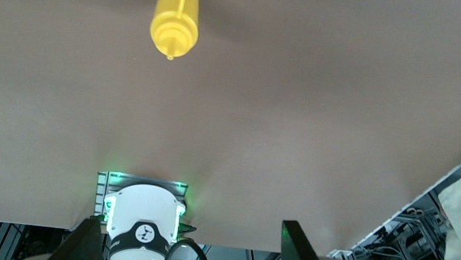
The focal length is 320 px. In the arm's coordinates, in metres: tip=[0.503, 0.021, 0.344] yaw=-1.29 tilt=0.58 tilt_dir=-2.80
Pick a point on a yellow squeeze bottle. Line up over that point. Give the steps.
Yellow squeeze bottle: at (174, 28)
Where the gripper would land: (193, 45)
Offset right in the picture ≈ -0.017 m
Offset up in the picture ≈ 0.020 m
Picture right, in the arm's axes = (cos(yaw), sin(yaw)) = (cos(-1.29), sin(-1.29)) = (0.277, -0.961)
Picture up, in the arm's axes = (-sin(yaw), cos(yaw)) = (0.961, 0.277)
Move = offset right × picture right + offset up × picture up = -0.017 × (0.277, -0.961) + 0.020 × (0.961, 0.277) = (0.015, 0.022) m
Target = tip + move = (0.503, 0.021) + (0.015, 0.022) = (0.518, 0.043) m
Length of the move = √(0.015² + 0.022²) = 0.027 m
Already lined up (within 0.02 m)? 0.027 ≥ 0.02, so no
